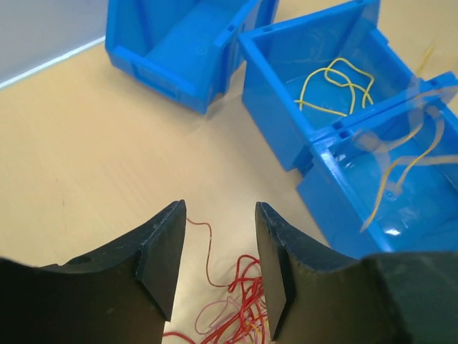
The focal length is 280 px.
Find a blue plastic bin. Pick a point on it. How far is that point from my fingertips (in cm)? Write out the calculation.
Where the fingertips would meet: at (220, 206), depth ≈ 14.9 cm
Blue plastic bin: at (283, 51), depth ≈ 35.7 cm
Forward = object depth − fingertip depth = 35.7 − 14.9 = 20.8 cm
Right of the fingertips ≈ 7.3 cm
Down from the fingertips ≈ -17.5 cm
Distance = √(forward² + right² + down²) = √(20.8² + 7.3² + (-17.5)²) = 28.1 cm
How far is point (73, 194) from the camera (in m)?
0.34
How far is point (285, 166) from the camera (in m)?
0.37
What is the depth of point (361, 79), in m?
0.44
